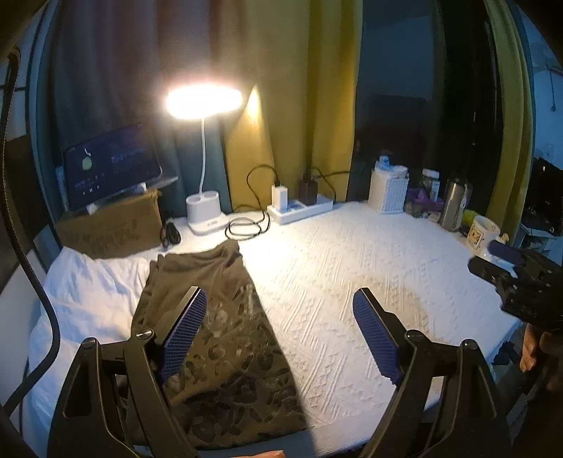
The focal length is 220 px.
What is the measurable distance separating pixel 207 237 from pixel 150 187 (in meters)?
0.185

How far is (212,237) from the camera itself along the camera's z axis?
504mm

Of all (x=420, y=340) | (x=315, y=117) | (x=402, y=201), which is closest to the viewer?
(x=420, y=340)

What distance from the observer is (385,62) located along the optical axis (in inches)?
19.68

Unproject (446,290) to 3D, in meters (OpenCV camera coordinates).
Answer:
(0.339, 0.119, 0.330)

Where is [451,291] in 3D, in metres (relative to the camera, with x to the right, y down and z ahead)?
(0.352, 0.123, 0.325)

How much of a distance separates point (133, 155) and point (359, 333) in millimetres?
586

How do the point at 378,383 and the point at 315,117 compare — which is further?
the point at 315,117

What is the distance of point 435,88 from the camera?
595 millimetres

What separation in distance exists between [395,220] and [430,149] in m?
0.430

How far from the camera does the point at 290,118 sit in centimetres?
50.0

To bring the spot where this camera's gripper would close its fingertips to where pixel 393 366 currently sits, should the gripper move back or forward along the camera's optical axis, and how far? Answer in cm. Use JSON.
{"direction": "back", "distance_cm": 7.1}

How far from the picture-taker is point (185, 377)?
0.198 m

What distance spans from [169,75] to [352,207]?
63.1 centimetres

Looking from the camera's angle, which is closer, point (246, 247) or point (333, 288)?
point (333, 288)

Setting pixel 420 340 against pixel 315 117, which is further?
pixel 315 117

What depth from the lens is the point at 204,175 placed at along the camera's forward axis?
1.709 feet

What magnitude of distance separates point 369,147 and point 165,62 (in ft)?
2.025

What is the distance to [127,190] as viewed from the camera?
1.267 ft

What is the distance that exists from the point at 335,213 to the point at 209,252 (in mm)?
378

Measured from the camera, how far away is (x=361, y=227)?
0.544 metres

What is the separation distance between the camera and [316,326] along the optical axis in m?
0.307

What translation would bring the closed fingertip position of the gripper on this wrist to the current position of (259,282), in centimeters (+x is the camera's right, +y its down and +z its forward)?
(-3.8, 5.8, 25.8)

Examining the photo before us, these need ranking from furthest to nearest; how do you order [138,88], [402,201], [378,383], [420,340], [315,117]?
[402,201] → [315,117] → [138,88] → [378,383] → [420,340]

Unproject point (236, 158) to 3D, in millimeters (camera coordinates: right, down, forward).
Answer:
(-110, -188, 521)

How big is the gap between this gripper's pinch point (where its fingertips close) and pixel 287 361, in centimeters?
16.7

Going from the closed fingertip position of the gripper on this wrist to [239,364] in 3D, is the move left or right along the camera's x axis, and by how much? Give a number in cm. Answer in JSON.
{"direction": "left", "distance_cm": 4.9}
